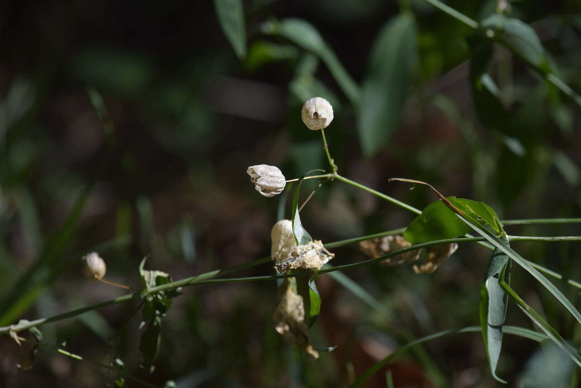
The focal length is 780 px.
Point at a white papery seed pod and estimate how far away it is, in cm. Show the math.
Pixel: (282, 240)
Edge pixels: (279, 261), (284, 220)
Size in pixels = √((284 − 279)² + (261 − 220)²) = 41 px
True size ≈ 1.5 cm
Depth = focal length × true size ÷ size in pixels = 780 × 1.5 ÷ 41 = 28.5 cm
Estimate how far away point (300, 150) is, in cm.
38.5
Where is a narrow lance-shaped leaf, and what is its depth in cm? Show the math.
Pixel: (494, 309)
Edge pixels: (492, 375), (504, 240)
Size in pixels = √((504 − 492)² + (375 − 240)²) = 136 px
True size ≈ 4.3 cm
Depth = focal length × true size ÷ size in pixels = 780 × 4.3 ÷ 136 = 24.7 cm
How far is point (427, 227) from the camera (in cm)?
27.0
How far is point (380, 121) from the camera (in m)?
0.380
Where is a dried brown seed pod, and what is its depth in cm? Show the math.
Pixel: (292, 319)
Edge pixels: (281, 283), (313, 357)
Size in pixels = √((313 − 281)² + (357 − 283)²) = 81 px
True size ≈ 3.0 cm
Depth = focal length × true size ÷ size in pixels = 780 × 3.0 ÷ 81 = 28.9 cm
